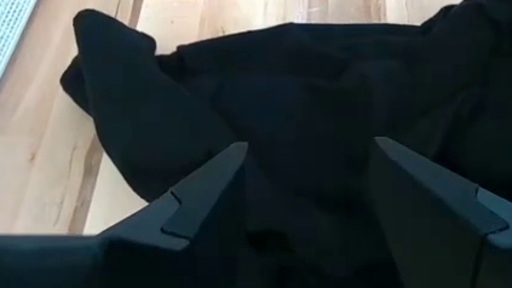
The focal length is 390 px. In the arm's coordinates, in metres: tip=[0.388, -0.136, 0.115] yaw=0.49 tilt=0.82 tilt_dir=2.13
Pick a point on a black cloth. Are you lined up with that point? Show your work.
Black cloth: pixel (511, 87)
Going straight down, the gripper lands at: (314, 213)
Gap right in the picture ~ 0.090 m
Gap up in the picture ~ 0.048 m
Picture right, in the arm's axes = (cos(yaw), sin(yaw)) = (cos(0.49), sin(0.49)) = (0.882, 0.471)
Picture up, in the arm's axes = (-sin(yaw), cos(yaw)) = (-0.471, 0.882)
Move = gap right * picture right + gap up * picture up = 0.090 * (0.882, 0.471) + 0.048 * (-0.471, 0.882) = (0.057, 0.085) m
New position = tip + move = (0.388, -0.136) + (0.057, 0.085) = (0.445, -0.051) m
Distance to move = sqrt(0.057**2 + 0.085**2) = 0.102 m
Lined up (within 0.02 m)? 0.102 >= 0.02, so no
